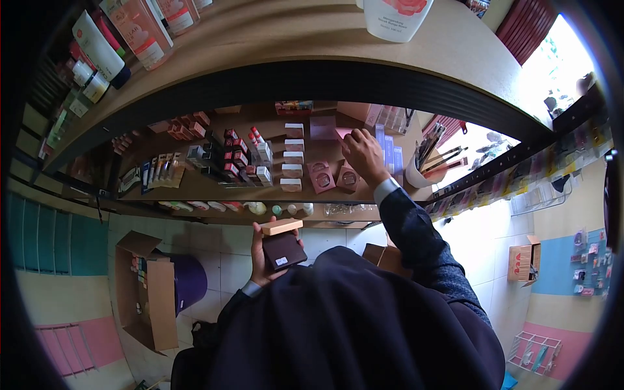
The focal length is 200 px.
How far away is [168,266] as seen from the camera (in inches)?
29.95

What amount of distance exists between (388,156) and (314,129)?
8.73 inches

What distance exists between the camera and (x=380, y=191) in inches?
15.92

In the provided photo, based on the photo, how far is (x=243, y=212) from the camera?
92.0 cm

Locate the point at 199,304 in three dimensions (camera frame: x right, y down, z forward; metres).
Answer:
(-0.888, 0.804, 1.229)

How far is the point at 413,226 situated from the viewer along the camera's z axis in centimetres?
34.3

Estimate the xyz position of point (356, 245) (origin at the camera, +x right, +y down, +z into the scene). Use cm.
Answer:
(28.9, 29.5, 130.4)

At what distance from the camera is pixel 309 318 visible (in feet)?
0.69

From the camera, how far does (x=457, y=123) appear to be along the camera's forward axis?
864 mm

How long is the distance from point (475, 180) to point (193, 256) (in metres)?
1.72

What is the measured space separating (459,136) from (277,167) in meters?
1.04

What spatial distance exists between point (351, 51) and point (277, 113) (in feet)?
1.64

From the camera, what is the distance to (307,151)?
1.735 ft

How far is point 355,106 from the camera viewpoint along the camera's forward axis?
1.710 feet

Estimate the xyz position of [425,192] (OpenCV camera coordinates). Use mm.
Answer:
(314, -26, 500)

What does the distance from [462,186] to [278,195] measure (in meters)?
0.46

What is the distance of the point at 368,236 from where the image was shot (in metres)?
1.27
